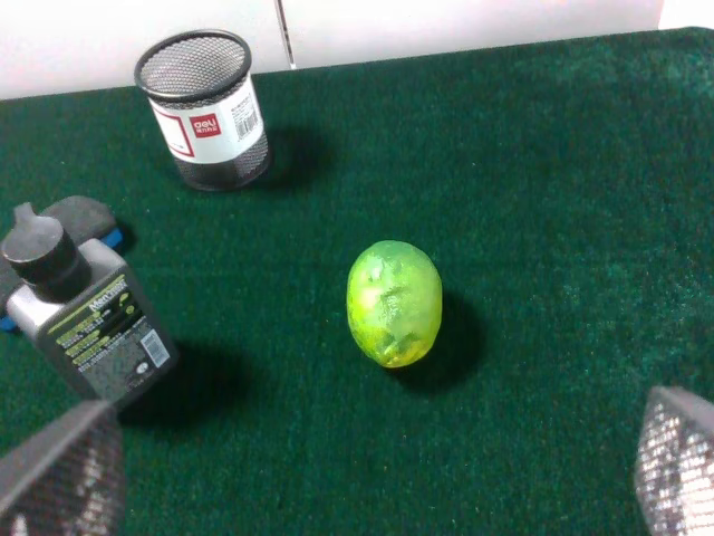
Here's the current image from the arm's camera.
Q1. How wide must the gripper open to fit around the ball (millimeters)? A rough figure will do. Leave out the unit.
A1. 58

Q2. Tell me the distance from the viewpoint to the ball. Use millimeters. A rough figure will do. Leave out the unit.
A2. 393

